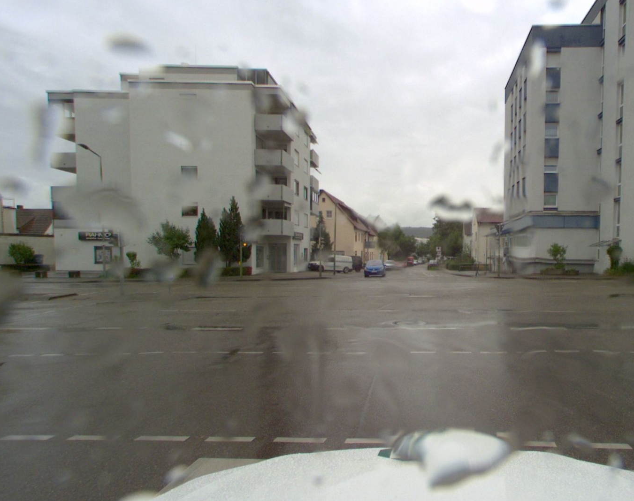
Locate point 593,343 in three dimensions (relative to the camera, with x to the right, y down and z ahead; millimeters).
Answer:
(5907, 1961, 8713)

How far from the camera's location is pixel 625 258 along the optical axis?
27874 mm

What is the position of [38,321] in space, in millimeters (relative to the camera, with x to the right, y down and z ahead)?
(-8725, 2322, 16789)

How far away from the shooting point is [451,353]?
8375mm

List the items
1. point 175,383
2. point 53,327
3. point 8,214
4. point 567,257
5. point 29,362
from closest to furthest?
point 175,383 < point 29,362 < point 53,327 < point 567,257 < point 8,214

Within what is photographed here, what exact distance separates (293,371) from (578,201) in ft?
112

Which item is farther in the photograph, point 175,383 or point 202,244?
point 202,244

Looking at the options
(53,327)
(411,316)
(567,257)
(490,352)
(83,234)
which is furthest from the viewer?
(83,234)

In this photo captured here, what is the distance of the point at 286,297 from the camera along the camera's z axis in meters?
21.3

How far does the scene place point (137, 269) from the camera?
34.3m

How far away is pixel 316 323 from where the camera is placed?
1369 cm

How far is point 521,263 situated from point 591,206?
7.98m

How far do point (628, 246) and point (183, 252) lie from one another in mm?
33095

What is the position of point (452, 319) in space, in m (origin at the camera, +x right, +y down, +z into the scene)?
(4.14, 2.07, 13.22)

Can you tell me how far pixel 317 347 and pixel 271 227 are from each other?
2850 centimetres

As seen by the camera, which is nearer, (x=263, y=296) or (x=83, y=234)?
(x=263, y=296)

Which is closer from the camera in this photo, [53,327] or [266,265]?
[53,327]

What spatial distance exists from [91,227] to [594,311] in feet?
121

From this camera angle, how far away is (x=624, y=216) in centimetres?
2794

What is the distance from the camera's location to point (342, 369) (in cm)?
750

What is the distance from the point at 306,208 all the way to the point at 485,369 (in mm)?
41911

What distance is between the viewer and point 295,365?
8.11m

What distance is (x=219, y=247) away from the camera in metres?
35.7
